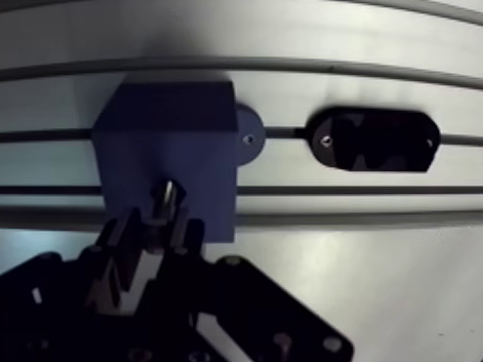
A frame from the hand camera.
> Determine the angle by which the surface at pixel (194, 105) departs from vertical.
3 degrees
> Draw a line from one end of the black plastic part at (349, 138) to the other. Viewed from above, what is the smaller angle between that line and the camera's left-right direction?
12 degrees
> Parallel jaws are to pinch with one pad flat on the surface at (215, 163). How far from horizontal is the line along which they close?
89 degrees
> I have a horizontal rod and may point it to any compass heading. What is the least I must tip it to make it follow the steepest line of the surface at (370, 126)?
56 degrees
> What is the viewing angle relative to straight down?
33 degrees
